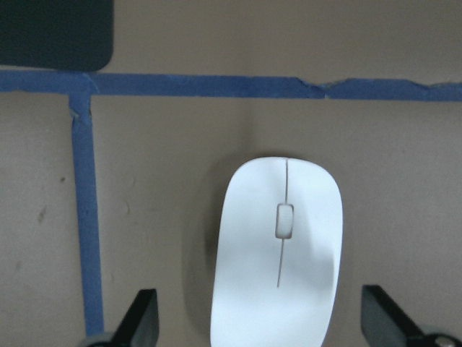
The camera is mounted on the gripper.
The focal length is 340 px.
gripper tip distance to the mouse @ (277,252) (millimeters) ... 23
